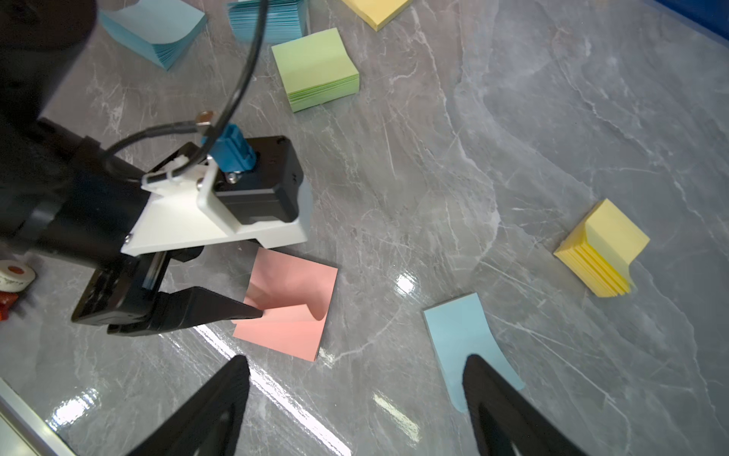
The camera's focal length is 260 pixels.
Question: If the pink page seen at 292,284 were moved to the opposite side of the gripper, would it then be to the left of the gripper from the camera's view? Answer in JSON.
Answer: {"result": "no"}

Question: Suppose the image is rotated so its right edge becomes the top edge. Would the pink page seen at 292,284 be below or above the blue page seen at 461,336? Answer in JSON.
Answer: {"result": "below"}

